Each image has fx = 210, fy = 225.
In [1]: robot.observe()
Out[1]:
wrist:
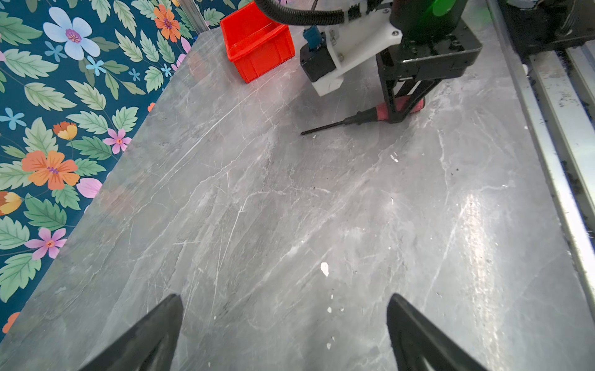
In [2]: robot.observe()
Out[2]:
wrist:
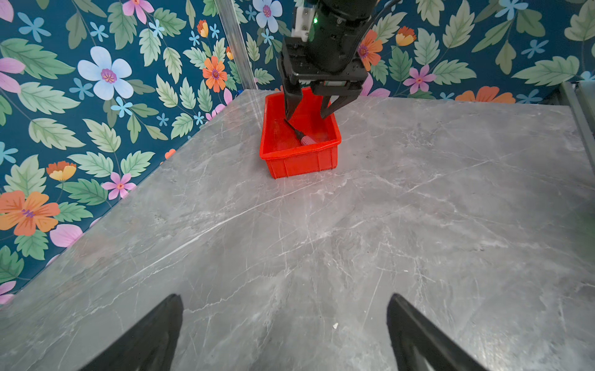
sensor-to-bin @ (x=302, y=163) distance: 35.2 cm.
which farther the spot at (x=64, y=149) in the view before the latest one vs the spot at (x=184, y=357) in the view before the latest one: The spot at (x=64, y=149) in the view before the latest one.
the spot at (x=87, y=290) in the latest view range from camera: 30.8 cm.
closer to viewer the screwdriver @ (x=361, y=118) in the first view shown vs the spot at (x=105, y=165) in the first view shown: The screwdriver @ (x=361, y=118) in the first view shown.
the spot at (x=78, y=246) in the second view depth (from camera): 37.3 cm.
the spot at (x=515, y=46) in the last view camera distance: 36.2 cm.
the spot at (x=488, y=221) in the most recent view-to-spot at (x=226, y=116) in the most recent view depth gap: 32.1 cm.
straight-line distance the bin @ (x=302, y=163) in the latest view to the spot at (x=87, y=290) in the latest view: 37.2 cm.
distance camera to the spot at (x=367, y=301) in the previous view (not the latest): 19.5 cm.
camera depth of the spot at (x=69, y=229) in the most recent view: 40.9 cm.
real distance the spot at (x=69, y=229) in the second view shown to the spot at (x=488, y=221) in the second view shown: 70.0 cm.
